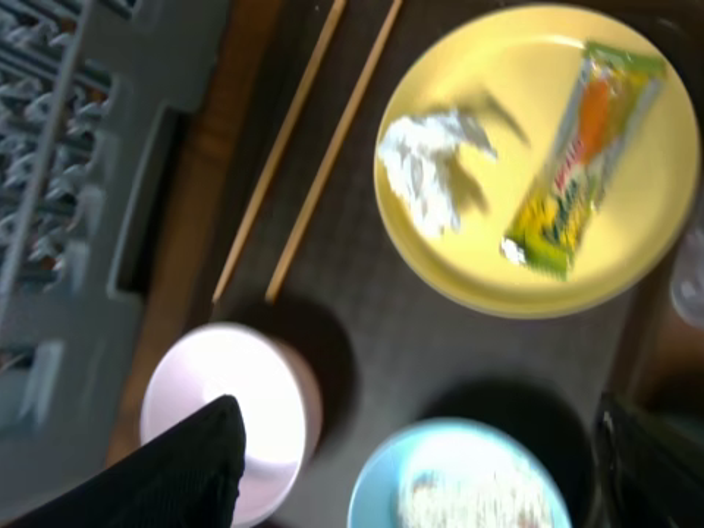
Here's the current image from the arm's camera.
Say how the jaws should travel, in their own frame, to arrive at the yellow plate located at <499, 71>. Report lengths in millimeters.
Shift 56 millimeters right, 56 millimeters up and 256 millimeters forward.
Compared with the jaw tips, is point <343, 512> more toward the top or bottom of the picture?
Point <343, 512> is closer to the bottom edge than the jaw tips.
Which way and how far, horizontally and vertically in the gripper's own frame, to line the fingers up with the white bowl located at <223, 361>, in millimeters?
The in-plane displacement from the gripper axis to the white bowl located at <223, 361> amounts to 130 millimeters left and 128 millimeters down.
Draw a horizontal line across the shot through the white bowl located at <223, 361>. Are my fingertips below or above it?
The fingertips appear below the white bowl located at <223, 361> in the shot.
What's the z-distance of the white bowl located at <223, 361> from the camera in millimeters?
329 millimeters from the camera.
